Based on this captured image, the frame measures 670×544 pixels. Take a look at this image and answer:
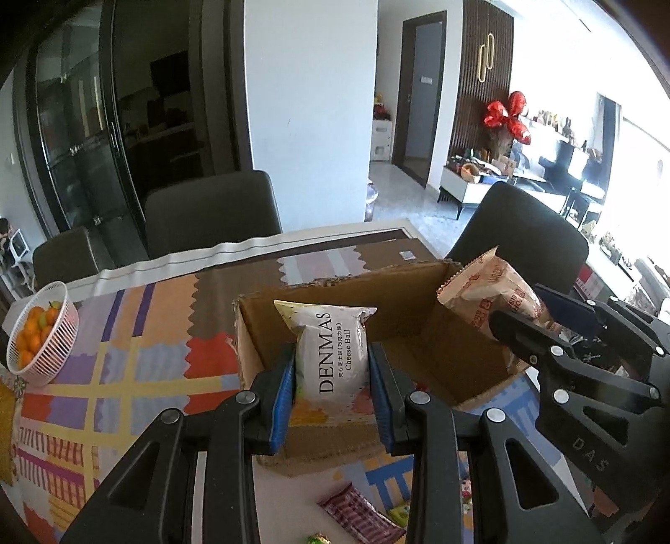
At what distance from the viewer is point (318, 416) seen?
0.097 meters

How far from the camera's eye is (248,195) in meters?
0.604

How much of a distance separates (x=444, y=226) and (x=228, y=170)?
1.755 m

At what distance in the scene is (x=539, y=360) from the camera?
0.089 m

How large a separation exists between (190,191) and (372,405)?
67.0 centimetres

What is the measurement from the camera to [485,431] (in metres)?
0.056

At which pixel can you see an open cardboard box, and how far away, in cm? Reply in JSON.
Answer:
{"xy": [335, 293], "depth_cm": 24.4}

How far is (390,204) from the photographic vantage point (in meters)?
2.303

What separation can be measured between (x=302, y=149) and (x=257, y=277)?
0.923m

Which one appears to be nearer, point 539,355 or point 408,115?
point 539,355

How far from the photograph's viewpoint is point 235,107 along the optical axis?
0.888 m

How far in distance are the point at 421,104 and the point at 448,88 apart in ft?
3.182

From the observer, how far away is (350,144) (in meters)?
1.165

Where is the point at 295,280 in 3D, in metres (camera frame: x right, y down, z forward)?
(-0.064, -0.008, 0.460)

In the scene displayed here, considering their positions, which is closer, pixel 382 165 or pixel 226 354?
pixel 226 354

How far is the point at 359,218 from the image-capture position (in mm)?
1504

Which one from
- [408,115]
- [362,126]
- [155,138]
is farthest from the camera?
[408,115]

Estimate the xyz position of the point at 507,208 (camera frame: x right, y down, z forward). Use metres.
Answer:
(0.506, -0.220, 0.593)
